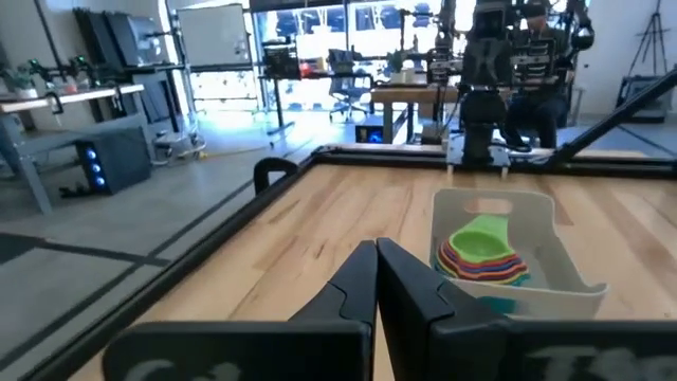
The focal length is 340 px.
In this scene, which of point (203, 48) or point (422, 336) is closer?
point (422, 336)

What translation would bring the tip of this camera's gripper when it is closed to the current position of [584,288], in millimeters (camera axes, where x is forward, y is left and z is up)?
(199, -212, -67)

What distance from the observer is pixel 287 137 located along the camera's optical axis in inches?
178.58

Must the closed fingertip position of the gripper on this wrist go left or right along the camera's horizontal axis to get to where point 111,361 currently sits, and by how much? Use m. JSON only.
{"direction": "left", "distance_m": 0.034}

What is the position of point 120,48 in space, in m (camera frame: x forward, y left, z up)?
(4.382, 2.860, 1.885)

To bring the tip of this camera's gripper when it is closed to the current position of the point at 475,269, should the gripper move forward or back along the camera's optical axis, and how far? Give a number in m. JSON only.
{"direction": "forward", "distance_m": 0.216}

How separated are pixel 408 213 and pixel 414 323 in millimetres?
543

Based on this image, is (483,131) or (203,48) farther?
(203,48)

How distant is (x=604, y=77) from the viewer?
4.389 m

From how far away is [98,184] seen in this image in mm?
3458

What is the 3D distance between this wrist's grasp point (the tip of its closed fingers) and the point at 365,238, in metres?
0.416

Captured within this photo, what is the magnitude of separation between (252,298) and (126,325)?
0.447ft

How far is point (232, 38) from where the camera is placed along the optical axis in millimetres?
4669

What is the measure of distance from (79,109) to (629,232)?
188.12 inches

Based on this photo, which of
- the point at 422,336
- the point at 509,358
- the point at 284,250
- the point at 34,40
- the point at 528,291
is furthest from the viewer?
the point at 34,40

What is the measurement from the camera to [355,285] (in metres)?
0.072

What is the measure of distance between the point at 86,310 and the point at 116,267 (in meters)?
0.427

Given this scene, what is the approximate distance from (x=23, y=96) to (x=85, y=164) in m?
0.759

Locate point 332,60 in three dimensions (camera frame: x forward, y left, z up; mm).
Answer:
(4702, 116, 1828)

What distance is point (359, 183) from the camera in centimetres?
75.0

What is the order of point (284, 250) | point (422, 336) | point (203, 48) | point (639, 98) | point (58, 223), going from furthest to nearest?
point (203, 48) → point (58, 223) → point (639, 98) → point (284, 250) → point (422, 336)

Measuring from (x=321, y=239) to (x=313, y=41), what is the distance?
4804 mm

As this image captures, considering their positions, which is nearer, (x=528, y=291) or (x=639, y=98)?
(x=528, y=291)

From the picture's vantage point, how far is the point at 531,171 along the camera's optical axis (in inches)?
28.99

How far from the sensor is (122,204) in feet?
10.462

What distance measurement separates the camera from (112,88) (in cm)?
378.1

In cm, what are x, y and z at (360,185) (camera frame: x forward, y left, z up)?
(73.5, -4.1, 1.7)
